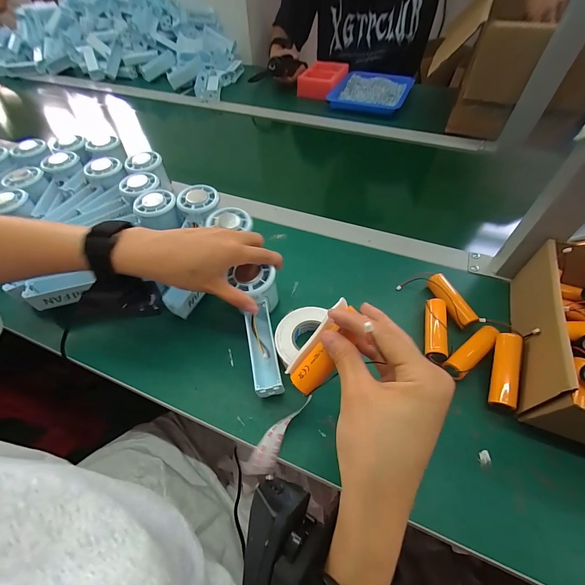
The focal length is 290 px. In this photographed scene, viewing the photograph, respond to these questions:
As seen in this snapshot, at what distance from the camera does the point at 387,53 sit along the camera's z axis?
2.930 ft

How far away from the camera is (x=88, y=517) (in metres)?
0.171

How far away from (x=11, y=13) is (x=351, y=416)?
1985 millimetres

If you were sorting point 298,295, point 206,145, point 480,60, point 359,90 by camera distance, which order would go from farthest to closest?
1. point 206,145
2. point 359,90
3. point 480,60
4. point 298,295

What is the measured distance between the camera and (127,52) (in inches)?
34.25

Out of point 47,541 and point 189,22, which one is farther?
point 189,22

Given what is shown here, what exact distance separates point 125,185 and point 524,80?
26.50 inches

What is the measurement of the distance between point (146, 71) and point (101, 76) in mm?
136

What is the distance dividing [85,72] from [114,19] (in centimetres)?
17.3

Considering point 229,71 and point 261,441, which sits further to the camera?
point 229,71

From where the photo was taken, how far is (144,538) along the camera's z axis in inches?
7.15

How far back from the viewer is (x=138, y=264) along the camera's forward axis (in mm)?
259

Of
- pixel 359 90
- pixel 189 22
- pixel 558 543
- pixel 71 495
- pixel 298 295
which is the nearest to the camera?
pixel 71 495

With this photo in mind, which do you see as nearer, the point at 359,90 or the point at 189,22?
the point at 359,90

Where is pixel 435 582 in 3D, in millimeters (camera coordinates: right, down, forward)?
(292, 596, 563)

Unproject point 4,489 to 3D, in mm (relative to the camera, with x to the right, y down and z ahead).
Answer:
(-160, 110, 154)

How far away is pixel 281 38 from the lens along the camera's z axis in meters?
0.861

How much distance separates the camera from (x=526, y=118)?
54.8 cm

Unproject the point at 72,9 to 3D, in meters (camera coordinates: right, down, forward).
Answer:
(-0.690, -0.882, 0.959)

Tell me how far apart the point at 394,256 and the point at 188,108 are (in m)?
0.693

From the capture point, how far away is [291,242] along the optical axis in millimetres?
446

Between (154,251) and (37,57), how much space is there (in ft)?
3.724

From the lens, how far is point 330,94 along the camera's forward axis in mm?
720
